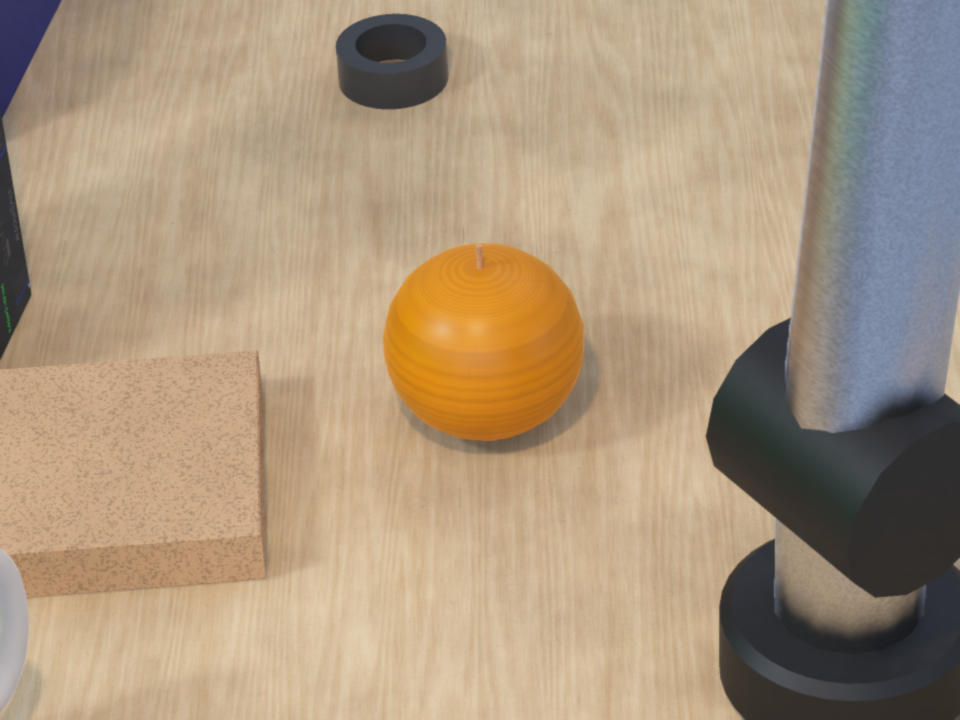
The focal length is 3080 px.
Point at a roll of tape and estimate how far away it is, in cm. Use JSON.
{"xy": [394, 77], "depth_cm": 135.7}
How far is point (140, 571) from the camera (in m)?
1.121
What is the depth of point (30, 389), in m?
1.185
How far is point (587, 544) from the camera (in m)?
1.135
